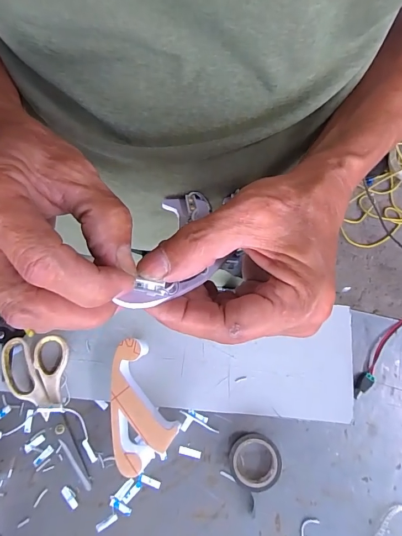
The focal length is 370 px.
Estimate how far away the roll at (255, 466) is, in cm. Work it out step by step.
Edge pixels: (255, 433), (255, 492)
Real size: about 6.6 cm
Size in pixels = 492 - 433 = 59 px
Distance = focal length * real size / size in pixels = 370 * 6.6 / 59 = 41.4 cm
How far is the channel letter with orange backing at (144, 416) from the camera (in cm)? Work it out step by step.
Edge pixels: (128, 338), (138, 475)
Real size: about 15.6 cm
Size in pixels = sqrt((138 - 128)^2 + (475 - 338)^2) = 137 px
Distance = focal length * real size / size in pixels = 370 * 15.6 / 137 = 42.1 cm
